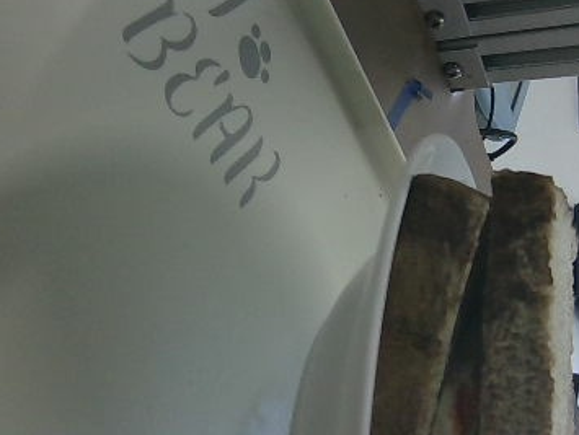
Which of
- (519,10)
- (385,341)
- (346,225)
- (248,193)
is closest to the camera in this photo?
(385,341)

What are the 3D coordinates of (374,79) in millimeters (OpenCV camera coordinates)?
(39, -63, 342)

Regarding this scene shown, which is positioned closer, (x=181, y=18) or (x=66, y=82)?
(x=66, y=82)

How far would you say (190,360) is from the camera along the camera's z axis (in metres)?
0.24

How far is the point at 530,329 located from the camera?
16.3 centimetres

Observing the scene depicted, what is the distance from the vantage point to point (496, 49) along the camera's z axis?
38.1 cm

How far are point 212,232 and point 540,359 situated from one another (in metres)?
0.12

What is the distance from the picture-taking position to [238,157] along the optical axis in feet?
0.84

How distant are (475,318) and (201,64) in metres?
0.12

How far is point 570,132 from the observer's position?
1.08 metres

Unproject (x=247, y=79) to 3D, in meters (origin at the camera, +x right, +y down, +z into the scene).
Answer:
(-0.015, -0.048, 0.261)

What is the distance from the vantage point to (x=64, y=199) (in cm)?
19.5

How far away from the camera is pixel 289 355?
0.28m

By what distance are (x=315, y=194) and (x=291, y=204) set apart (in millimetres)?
18

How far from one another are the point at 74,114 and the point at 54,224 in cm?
2.9

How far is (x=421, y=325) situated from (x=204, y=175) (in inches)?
3.83

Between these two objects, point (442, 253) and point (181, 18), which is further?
point (181, 18)

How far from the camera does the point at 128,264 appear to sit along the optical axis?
0.21 m

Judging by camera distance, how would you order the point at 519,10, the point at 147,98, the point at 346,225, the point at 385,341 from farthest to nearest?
the point at 519,10, the point at 346,225, the point at 147,98, the point at 385,341

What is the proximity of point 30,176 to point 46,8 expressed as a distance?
4.3 cm

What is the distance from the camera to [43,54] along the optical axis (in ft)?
0.62

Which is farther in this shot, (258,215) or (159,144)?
(258,215)

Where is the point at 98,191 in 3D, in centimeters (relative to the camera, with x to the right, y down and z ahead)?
(-5.1, -0.7, 20.5)
